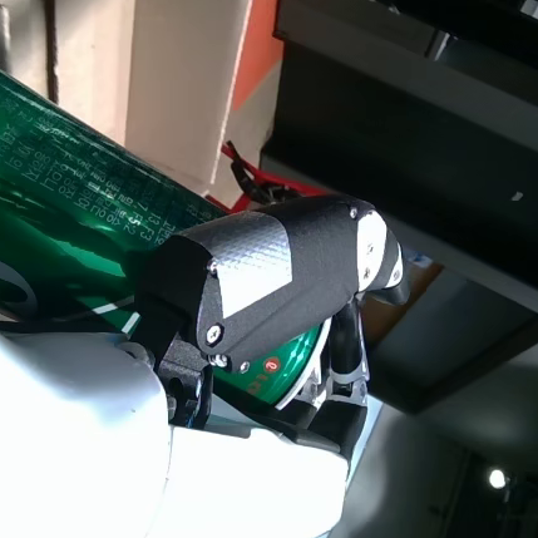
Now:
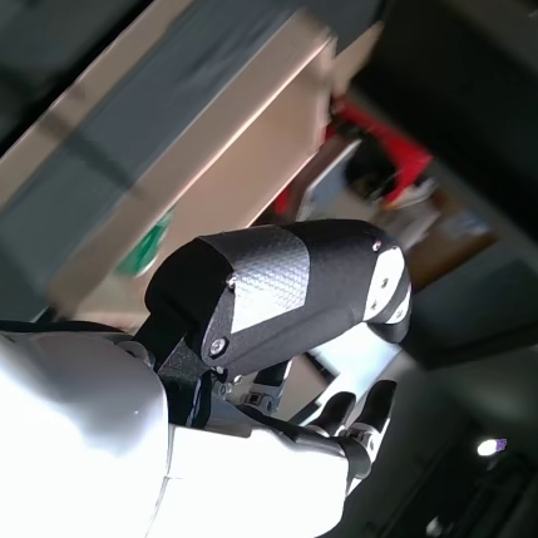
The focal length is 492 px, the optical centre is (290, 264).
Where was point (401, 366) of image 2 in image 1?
[389, 418]
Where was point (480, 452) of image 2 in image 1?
[492, 485]
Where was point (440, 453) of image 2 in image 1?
[453, 498]
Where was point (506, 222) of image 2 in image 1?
[445, 248]
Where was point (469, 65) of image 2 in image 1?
[367, 112]
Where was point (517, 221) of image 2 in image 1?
[455, 244]
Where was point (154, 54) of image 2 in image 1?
out of view
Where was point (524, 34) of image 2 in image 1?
[408, 72]
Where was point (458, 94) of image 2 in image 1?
[365, 140]
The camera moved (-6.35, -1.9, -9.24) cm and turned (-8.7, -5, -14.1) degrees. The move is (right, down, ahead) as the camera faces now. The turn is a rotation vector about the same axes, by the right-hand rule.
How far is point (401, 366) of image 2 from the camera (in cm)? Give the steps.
In image 1: (389, 418)
Lens distortion: small
Corrected for the turn = (389, 418) rotated by (8.7, 5, 14.1) degrees = (398, 366)
Shift in x = 398 − 401 = -3 px, too small to triangulate
Estimated depth ≈ 550.6 cm
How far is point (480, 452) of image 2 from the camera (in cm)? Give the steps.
In image 1: (492, 485)
Lens distortion: small
Corrected for the turn = (492, 485) rotated by (8.7, 5, 14.1) degrees = (479, 452)
Shift in x = 479 − 480 = -1 px, too small to triangulate
Estimated depth ≈ 532.8 cm
